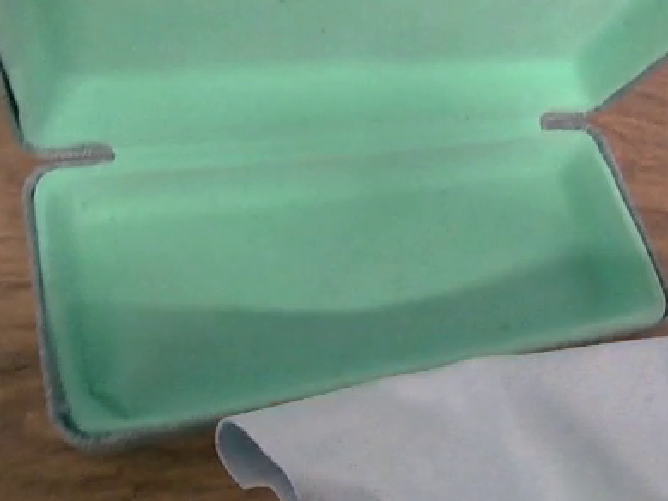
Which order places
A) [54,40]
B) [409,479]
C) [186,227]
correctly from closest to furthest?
[409,479] < [54,40] < [186,227]

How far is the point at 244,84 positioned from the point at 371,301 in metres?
0.06

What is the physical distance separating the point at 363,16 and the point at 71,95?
6.5cm

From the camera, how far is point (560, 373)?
12.0cm

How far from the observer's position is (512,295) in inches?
7.48

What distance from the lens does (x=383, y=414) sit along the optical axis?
0.11 metres

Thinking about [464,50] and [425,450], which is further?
[464,50]

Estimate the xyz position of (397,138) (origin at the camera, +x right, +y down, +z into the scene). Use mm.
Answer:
(17, -30, 186)

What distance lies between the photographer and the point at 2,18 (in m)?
0.11

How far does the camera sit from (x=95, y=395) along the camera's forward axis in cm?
14.8

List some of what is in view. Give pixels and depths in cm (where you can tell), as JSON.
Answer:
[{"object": "pale blue cleaning cloth", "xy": [610, 494], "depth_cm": 11.4}, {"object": "open glasses case", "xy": [318, 220]}]

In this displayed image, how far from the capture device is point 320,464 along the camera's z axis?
0.10 meters

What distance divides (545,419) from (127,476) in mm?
93

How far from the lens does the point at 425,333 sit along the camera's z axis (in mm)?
179

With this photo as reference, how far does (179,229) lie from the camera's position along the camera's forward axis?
17.3 cm

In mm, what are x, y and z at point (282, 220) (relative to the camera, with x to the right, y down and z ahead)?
(-14, -8, 182)

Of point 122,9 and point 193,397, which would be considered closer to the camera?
point 122,9

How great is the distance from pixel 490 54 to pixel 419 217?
0.155 feet
